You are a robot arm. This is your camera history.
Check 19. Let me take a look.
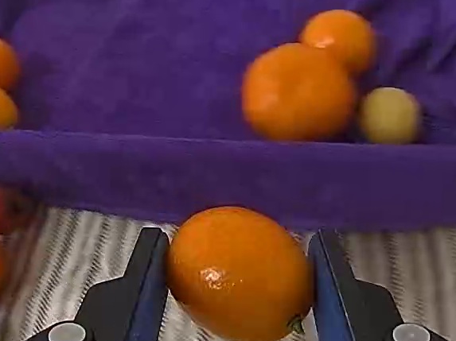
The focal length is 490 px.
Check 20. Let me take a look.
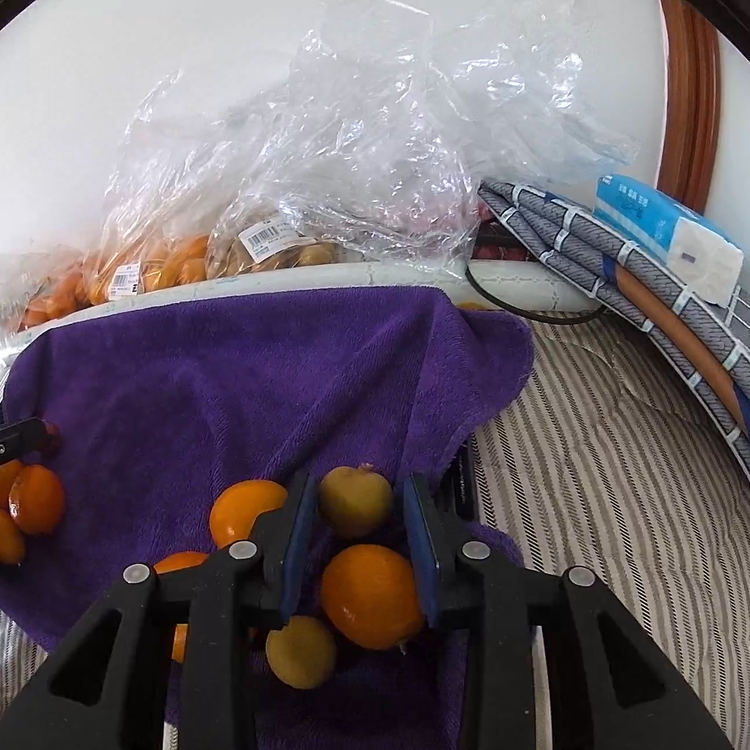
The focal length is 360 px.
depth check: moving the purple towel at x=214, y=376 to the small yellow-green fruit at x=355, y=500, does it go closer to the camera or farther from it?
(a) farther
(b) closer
(b) closer
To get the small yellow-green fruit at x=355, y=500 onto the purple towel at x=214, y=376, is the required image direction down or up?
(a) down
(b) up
(b) up
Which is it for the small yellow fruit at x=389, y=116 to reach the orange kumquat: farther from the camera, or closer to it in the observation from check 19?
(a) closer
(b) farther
(a) closer
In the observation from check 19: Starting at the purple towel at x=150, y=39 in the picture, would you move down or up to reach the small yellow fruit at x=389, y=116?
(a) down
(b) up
(a) down
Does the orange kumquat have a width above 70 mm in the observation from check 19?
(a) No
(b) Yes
(a) No
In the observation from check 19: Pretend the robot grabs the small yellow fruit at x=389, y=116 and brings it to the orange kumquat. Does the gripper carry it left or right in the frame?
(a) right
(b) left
(b) left
